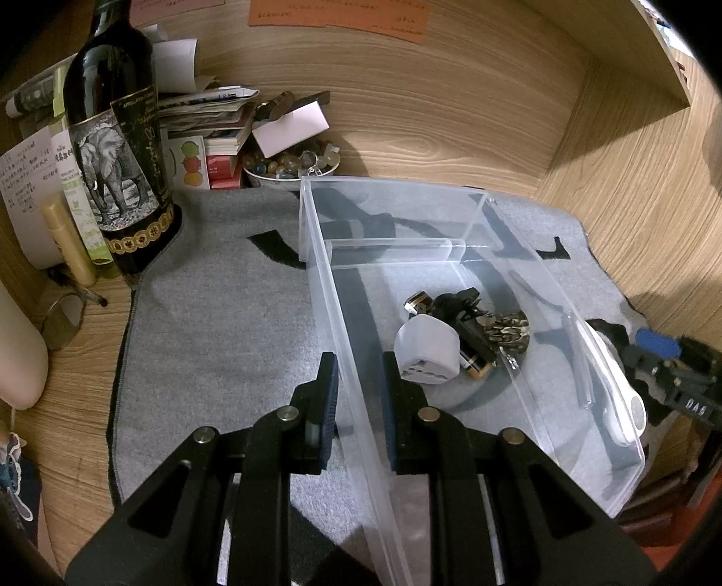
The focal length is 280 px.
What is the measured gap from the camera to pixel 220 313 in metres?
0.182

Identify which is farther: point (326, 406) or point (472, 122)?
point (472, 122)

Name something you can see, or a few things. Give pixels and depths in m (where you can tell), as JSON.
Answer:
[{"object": "bin", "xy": [343, 316]}, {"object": "white adapter", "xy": [427, 350], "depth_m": 0.150}, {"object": "mat", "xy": [217, 343], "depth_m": 0.168}, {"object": "dark bottle", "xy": [115, 135]}, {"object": "light wood-grain worktop", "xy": [68, 392]}]

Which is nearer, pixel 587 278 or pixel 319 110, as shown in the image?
pixel 319 110

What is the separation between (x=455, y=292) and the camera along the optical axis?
0.779ft

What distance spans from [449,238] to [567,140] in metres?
0.383

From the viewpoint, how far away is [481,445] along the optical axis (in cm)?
6.8

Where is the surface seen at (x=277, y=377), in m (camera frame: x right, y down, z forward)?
(-0.052, 0.054, 0.161)

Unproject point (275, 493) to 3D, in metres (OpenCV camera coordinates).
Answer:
(-0.019, 0.045, 0.048)

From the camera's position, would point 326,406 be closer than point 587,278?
Yes

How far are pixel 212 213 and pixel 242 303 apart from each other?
0.328 ft

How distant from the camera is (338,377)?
4.15 inches

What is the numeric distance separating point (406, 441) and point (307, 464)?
2.9 cm

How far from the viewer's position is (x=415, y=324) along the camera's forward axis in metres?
0.161

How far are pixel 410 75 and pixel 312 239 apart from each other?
0.955ft

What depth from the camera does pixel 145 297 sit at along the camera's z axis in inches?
6.34

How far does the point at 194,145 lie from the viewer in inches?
7.20

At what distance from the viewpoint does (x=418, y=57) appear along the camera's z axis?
0.248 metres
